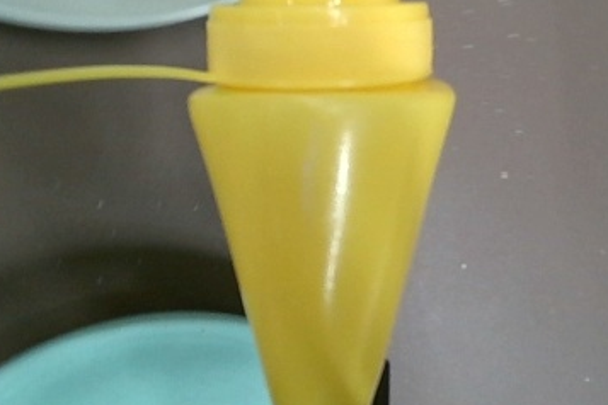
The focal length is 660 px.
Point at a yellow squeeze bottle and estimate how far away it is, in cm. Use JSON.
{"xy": [322, 121], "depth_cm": 9.5}
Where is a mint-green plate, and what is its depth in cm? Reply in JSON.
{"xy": [171, 378], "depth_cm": 26.0}
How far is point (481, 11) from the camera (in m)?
0.257
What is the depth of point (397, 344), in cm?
30.7
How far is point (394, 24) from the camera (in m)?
0.098
